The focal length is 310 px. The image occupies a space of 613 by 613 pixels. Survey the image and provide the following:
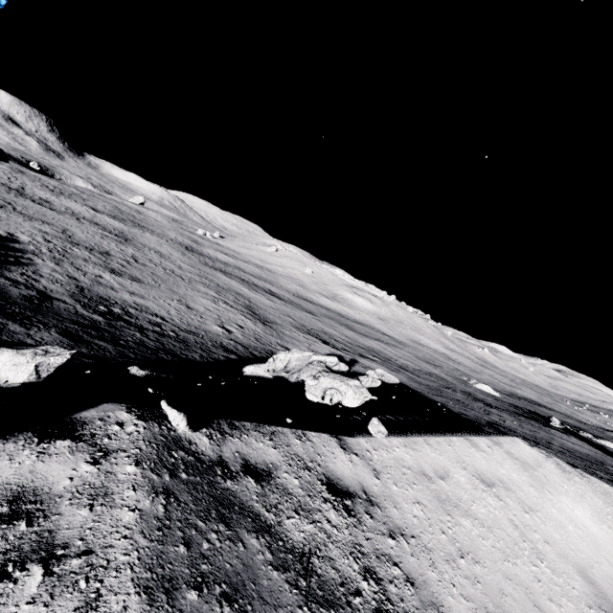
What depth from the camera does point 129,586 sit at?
83.5 inches

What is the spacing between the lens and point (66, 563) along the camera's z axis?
2.19 m

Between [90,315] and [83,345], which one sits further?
[90,315]

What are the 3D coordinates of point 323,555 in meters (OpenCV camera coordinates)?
(0.19, 2.80, 3.46)

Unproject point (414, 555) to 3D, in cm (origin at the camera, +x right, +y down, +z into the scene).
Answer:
(146, 338, 416)

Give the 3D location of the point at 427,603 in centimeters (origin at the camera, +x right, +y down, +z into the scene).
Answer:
(144, 354, 365)

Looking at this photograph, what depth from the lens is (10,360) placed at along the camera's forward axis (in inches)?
153

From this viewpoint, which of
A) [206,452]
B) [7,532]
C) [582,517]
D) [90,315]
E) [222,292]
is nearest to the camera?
[7,532]

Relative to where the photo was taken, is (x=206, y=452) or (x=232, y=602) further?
(x=206, y=452)

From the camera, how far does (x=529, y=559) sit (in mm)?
5242

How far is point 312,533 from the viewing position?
3.62 m

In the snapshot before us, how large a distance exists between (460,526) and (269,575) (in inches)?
152

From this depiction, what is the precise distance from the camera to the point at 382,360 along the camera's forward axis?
146 feet

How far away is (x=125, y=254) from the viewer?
37.8 meters

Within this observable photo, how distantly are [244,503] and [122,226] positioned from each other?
66888 millimetres

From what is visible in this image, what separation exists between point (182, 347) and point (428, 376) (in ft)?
133

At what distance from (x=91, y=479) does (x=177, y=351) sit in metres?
14.7

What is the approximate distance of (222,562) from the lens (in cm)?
270

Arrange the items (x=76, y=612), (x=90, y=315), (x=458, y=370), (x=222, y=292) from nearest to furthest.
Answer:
(x=76, y=612) < (x=90, y=315) < (x=222, y=292) < (x=458, y=370)

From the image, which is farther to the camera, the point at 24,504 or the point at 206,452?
the point at 206,452

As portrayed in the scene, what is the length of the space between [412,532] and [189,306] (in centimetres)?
2768

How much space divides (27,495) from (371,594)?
3.54m

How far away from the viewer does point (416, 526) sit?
4641 millimetres
